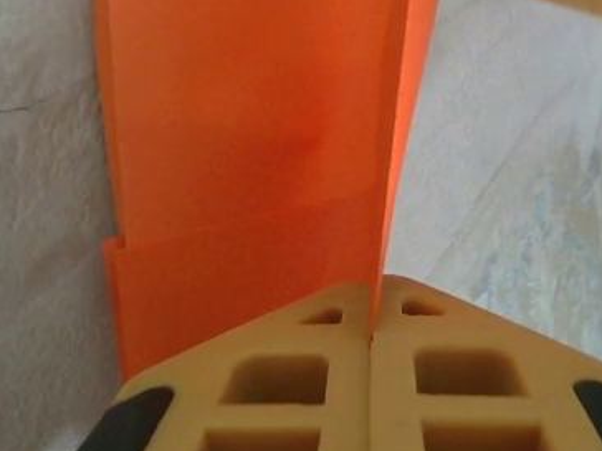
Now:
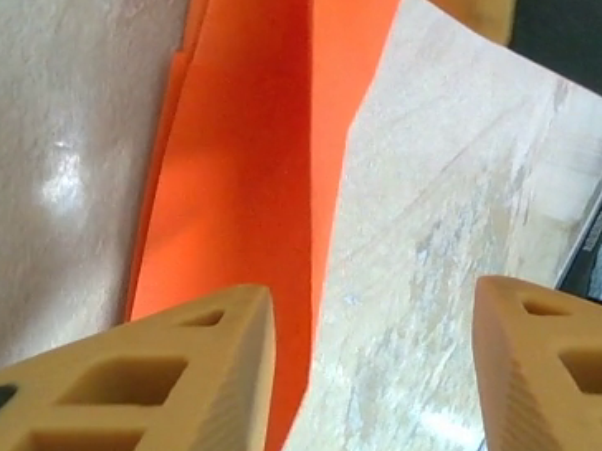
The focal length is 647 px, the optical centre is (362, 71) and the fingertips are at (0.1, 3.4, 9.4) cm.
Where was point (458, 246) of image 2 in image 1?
[532, 270]
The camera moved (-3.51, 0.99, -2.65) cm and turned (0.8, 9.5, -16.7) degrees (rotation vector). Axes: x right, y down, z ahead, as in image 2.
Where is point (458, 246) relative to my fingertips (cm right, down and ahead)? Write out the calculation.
Match in image 1: (532, 270)
Lens distortion: small
Corrected for the turn = (532, 270) rotated by (-0.8, -9.5, 16.7) degrees = (359, 300)
Shift in x = 359 - 458 = -99 px
Pixels from centre = 359 - 362 = -3 px
Depth = (focal length · move right - pixels from centre · move ahead) / shift = (647 · (-3.51) - (-3) · (-2.65)) / (-99) = (-2270.97 - 7.95) / (-99) = -2278.92 / (-99) = 23.0 cm
Right of the camera = (x - centre x) · depth / focal length = (458 - 362) · 23.0 / 647 = 3.4 cm
Down from the camera = (y - centre y) · depth / focal length = (246 - 71) · 23.0 / 647 = 6.2 cm
From the fingertips = (right, down, depth) - fingertips = (3.4, 6.2, 23.0) - (0.1, 3.4, 9.4) = (3.3, 2.8, 13.6) cm
If I closed now, would that point be between the fingertips? no
